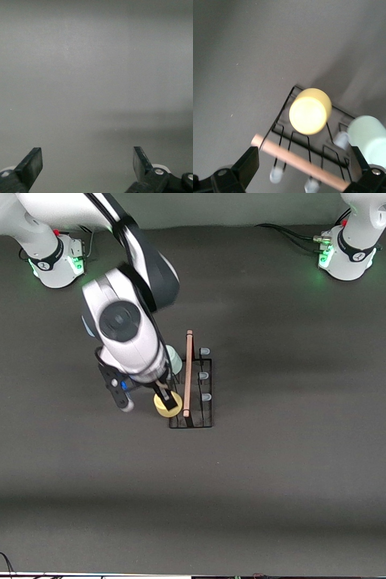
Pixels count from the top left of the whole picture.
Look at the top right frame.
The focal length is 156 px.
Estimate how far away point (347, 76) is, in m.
0.373
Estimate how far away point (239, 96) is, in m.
0.381
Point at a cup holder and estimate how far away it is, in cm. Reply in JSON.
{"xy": [302, 137], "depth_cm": 40.4}
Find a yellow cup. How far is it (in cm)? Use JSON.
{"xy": [309, 111], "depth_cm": 22.6}
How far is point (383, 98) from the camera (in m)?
0.385
